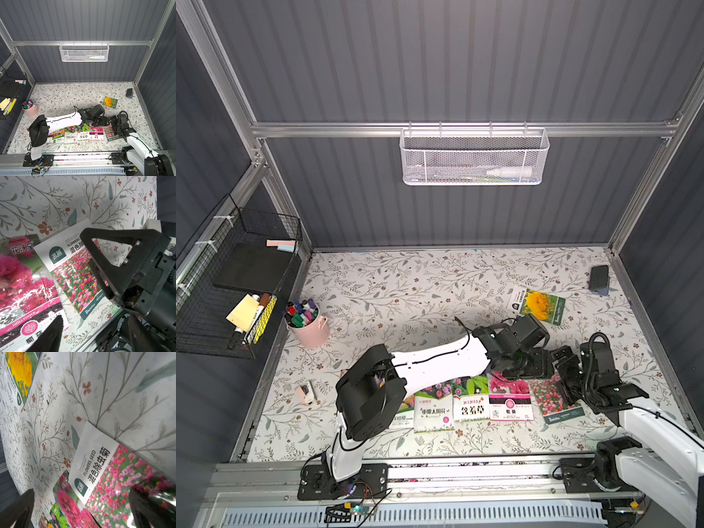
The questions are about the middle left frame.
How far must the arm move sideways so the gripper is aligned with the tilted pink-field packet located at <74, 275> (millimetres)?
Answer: 37 mm to the left.
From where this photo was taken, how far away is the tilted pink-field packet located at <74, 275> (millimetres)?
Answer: 192 mm.
